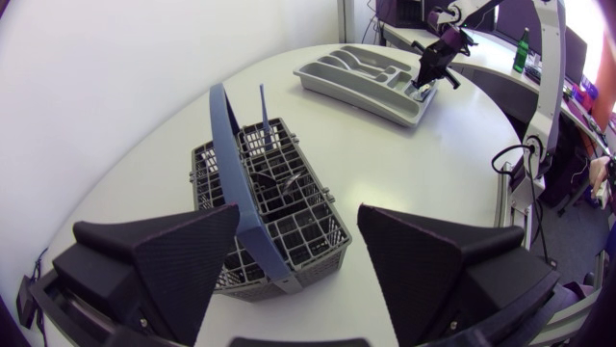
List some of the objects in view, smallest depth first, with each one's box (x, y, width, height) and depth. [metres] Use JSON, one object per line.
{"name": "gray dishwasher cutlery basket", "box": [191, 84, 160, 218], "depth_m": 0.200}
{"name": "gray cutlery tray", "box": [294, 46, 144, 81], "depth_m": 0.507}

